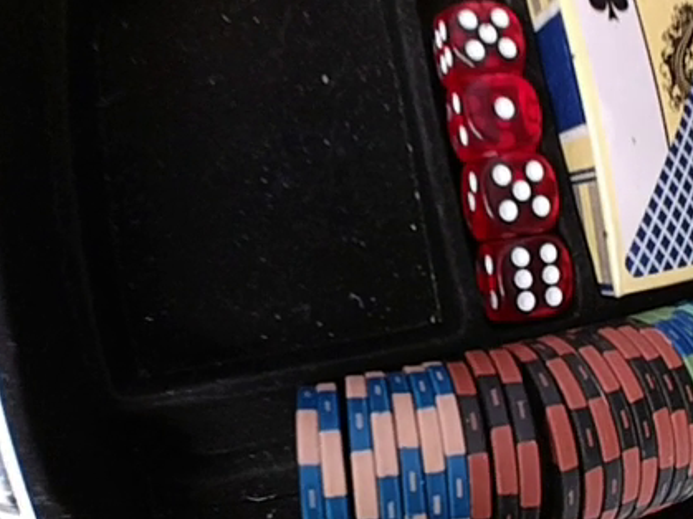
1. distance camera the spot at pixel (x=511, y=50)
10.5 centimeters
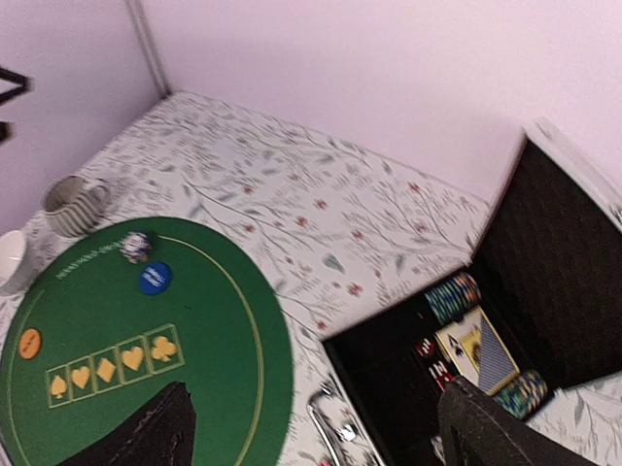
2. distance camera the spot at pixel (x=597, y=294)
19.7 centimeters
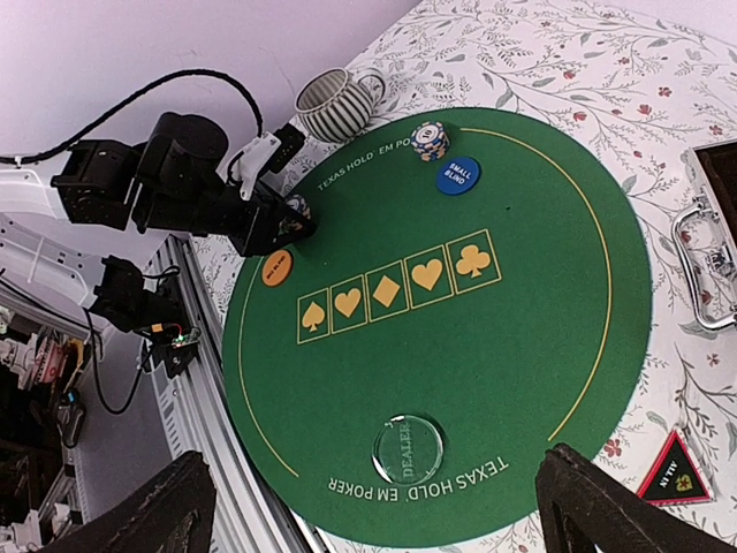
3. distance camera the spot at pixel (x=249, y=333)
46.6 centimeters
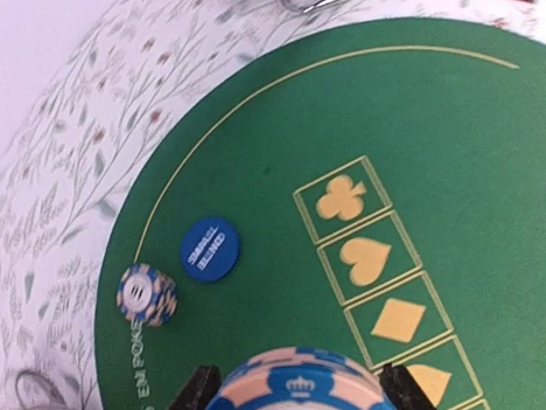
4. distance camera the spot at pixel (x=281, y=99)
31.4 centimeters
